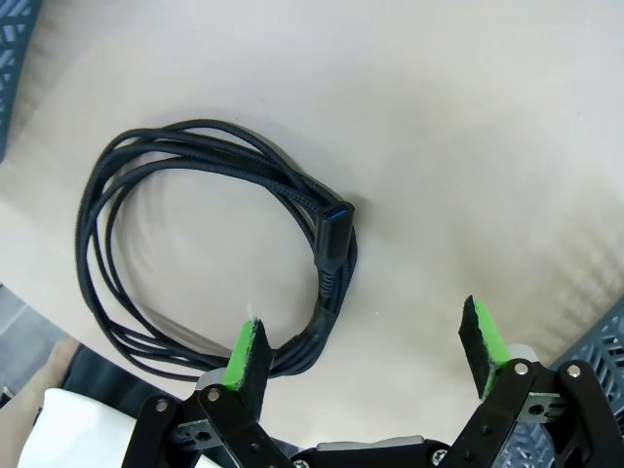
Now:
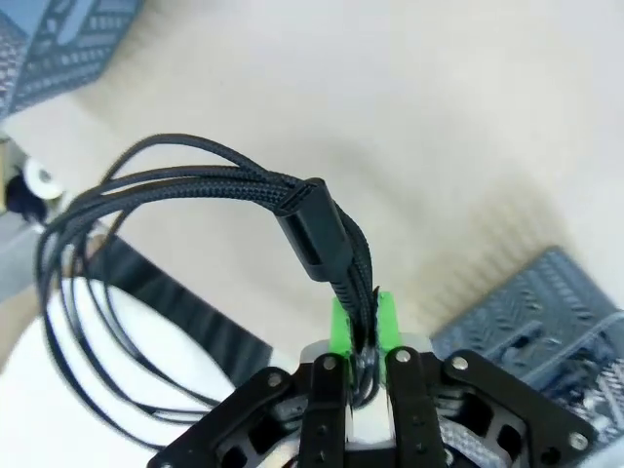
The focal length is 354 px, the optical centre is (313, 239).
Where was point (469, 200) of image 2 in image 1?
[544, 247]
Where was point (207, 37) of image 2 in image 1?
[104, 71]
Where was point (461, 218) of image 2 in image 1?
[534, 274]
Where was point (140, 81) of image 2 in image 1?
[44, 154]
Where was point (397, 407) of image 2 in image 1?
on the gripper
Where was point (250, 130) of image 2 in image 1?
[196, 200]
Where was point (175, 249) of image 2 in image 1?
hidden
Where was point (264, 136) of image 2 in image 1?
[219, 205]
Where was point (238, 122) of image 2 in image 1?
[176, 191]
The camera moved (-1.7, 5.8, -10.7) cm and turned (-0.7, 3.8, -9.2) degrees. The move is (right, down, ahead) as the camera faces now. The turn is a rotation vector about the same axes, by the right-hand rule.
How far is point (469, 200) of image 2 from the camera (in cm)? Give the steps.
In image 1: (544, 247)
Lens distortion: too large to triangulate
Depth by eye: about 29.2 cm
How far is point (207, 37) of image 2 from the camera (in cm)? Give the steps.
In image 1: (104, 71)
Lens distortion: too large to triangulate
Depth by eye: about 24.8 cm
